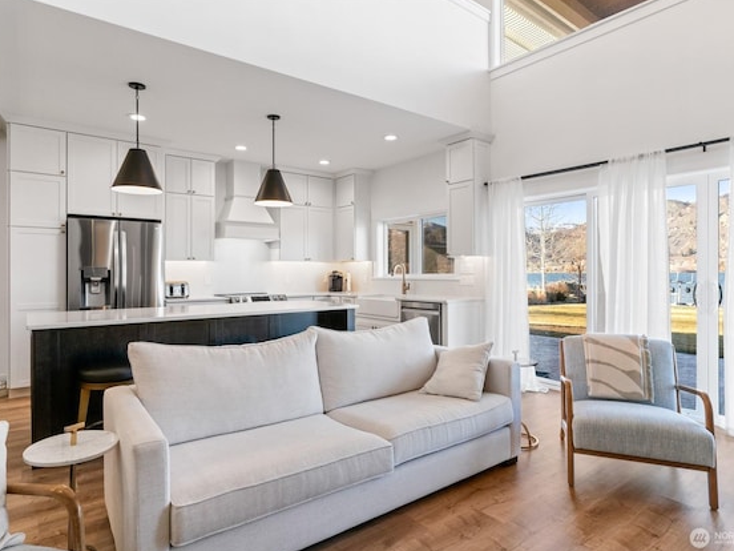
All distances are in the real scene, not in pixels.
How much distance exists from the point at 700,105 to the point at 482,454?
3282mm

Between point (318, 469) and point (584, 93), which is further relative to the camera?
point (584, 93)

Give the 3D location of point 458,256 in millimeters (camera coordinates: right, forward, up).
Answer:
(1073, 5273, 226)

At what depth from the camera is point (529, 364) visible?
341cm

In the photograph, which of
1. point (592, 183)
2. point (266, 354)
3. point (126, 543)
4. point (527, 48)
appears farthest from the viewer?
point (527, 48)

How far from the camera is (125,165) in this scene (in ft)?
11.3

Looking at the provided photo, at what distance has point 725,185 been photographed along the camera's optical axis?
3.61 metres

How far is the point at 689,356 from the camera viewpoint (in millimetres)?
3842

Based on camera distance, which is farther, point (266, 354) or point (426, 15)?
point (426, 15)

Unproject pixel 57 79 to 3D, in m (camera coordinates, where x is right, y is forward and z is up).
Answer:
(-2.45, 3.53, 1.56)

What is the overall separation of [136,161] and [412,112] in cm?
252

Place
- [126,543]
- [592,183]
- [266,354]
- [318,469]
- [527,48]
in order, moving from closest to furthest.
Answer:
[126,543] → [318,469] → [266,354] → [592,183] → [527,48]

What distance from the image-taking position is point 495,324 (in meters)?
5.04

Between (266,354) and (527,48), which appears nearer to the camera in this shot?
(266,354)

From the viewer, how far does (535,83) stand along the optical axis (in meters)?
4.78

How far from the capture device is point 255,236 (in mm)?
6188

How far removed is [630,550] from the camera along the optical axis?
1999mm

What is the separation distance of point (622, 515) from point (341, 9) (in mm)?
4122

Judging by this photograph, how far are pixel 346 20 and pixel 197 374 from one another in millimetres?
3245

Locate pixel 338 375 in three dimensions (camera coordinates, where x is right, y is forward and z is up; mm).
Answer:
(-171, 2652, -599)

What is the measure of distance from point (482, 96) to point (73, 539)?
517 cm

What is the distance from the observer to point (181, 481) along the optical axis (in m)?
1.68

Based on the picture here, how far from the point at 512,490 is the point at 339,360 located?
48.4 inches
